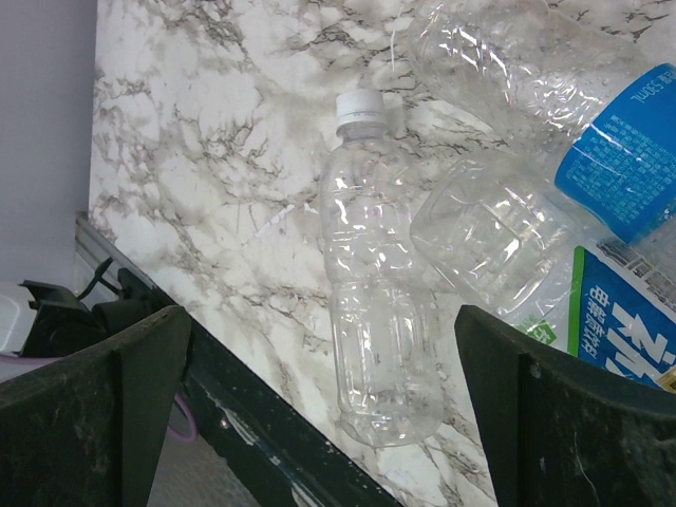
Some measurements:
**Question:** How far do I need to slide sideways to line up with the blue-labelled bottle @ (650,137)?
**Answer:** Approximately 4.5 inches to the right.

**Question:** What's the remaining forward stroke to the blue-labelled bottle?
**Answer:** Something like 2.0 inches.

